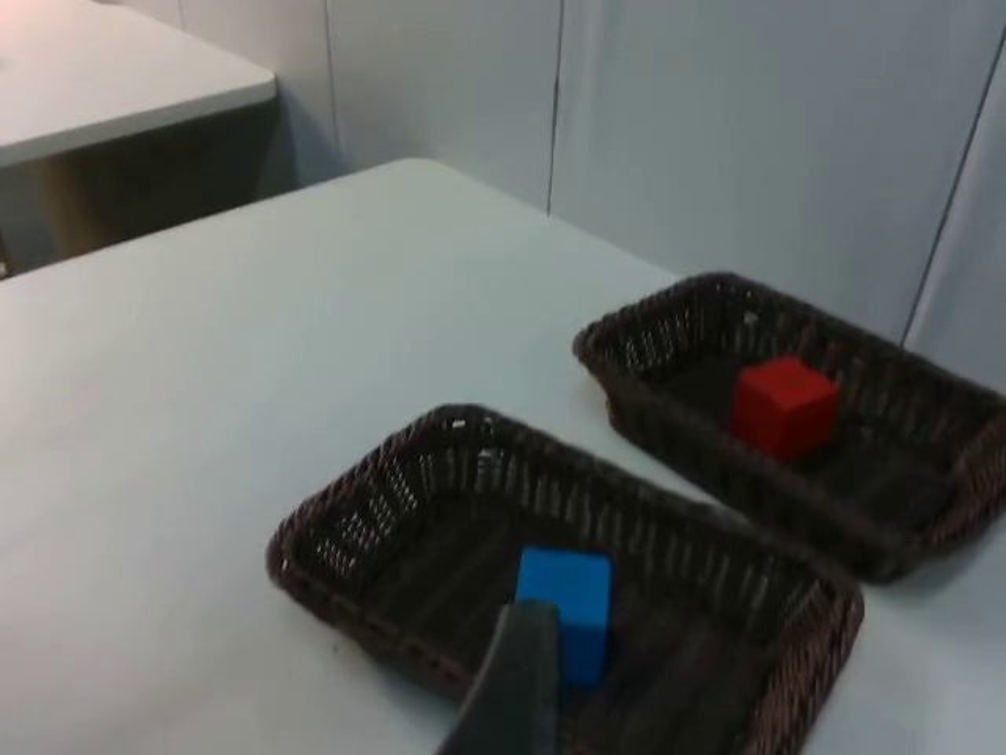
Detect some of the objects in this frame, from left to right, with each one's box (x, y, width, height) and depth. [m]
- brown wicker basket: [267, 406, 596, 349], 0.548 m
- blue cube: [516, 547, 95, 140], 0.509 m
- brown wicker basket: [574, 274, 432, 308], 0.670 m
- red cube: [731, 357, 108, 104], 0.637 m

